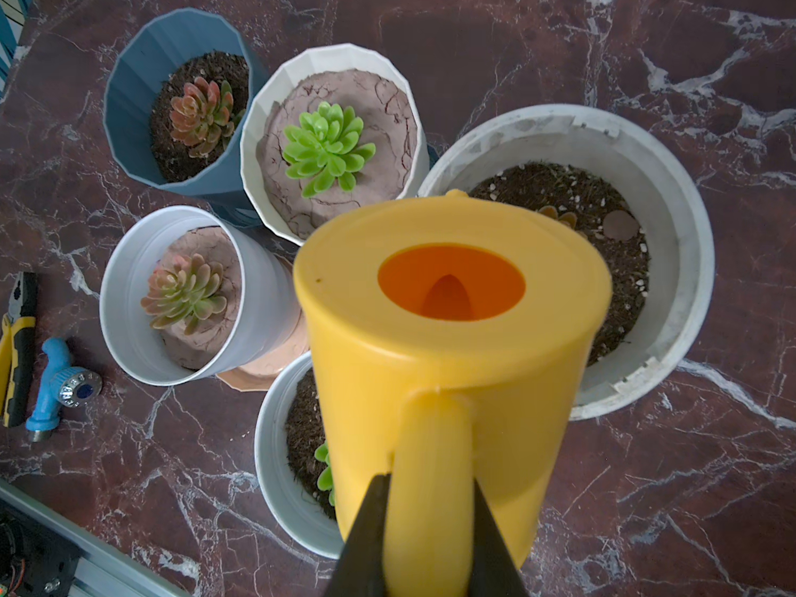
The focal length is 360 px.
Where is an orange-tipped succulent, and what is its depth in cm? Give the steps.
Position in the image: (205, 123)
Edges: (179, 141), (231, 89)
Apparent size = sqrt((231 - 179)^2 + (141 - 89)^2) = 74 px
Physical size ≈ 6.0 cm
Distance = focal length * physical size / apparent size = 360 * 6.0 / 74 = 29.2 cm
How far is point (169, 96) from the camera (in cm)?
32.1
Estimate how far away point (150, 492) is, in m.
0.405
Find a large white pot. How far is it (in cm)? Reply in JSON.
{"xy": [568, 134], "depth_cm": 21.4}
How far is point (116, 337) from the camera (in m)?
0.285
